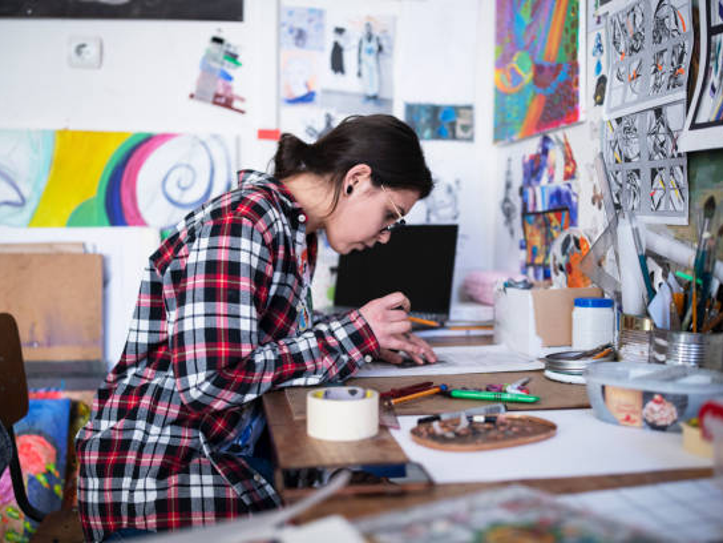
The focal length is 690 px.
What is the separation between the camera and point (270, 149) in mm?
2018

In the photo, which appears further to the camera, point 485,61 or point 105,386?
point 485,61

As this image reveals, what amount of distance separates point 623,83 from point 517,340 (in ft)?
1.75

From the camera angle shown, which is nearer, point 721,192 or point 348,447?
point 348,447

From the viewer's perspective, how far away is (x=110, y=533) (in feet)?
3.41

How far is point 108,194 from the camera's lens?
78.2 inches

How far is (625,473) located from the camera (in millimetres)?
683

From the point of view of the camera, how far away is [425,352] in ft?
4.12

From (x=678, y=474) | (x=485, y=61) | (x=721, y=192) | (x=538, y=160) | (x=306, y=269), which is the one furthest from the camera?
(x=485, y=61)

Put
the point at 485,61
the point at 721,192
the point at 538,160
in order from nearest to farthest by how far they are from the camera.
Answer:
the point at 721,192, the point at 538,160, the point at 485,61

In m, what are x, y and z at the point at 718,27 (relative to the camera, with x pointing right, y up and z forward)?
(0.52, 0.36, 1.01)

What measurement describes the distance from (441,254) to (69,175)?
108 centimetres

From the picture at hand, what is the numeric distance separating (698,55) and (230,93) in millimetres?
1317

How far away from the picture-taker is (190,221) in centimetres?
111

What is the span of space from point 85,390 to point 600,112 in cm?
151

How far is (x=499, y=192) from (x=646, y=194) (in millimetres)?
816

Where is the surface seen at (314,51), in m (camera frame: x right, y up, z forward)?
(-0.14, 0.64, 2.00)

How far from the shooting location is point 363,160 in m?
1.20

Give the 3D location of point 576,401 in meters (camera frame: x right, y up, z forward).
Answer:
(0.31, -0.19, 0.98)

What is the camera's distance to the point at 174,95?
2.00 m

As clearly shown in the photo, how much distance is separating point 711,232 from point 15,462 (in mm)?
1364

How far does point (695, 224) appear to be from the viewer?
109 centimetres
